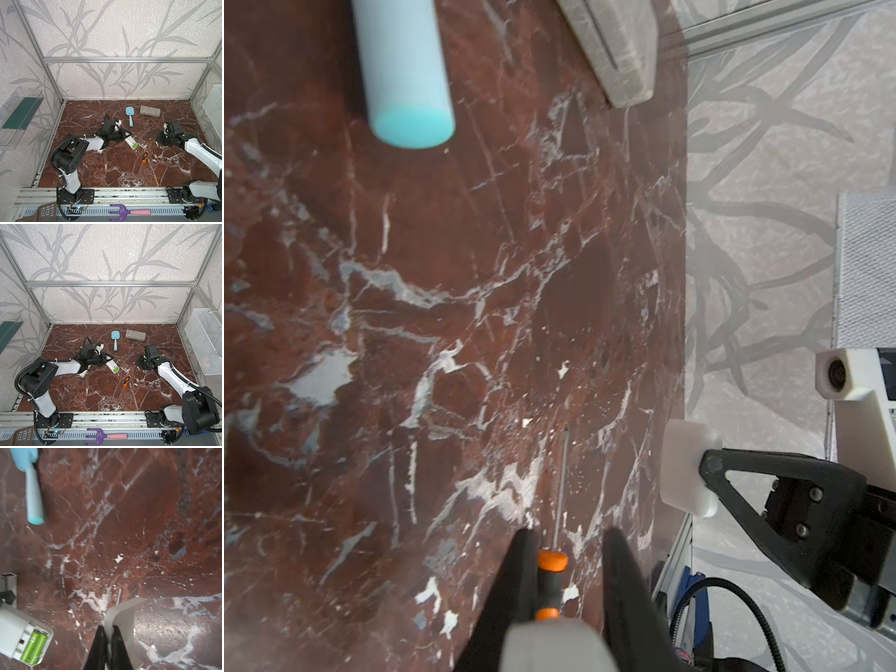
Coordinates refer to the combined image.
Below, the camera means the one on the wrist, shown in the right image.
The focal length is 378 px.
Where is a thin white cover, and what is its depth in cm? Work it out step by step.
Position in the image: (685, 464)
Edges: (687, 512), (694, 422)
Span in pixels = √((694 - 687)² + (512 - 422)²) = 90 px
Physical span ≈ 5.4 cm
Depth = focal length × physical span / span in pixels = 378 × 5.4 / 90 = 22.7 cm
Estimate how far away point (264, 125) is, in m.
0.106
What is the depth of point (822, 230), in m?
0.565
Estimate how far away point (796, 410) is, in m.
0.604
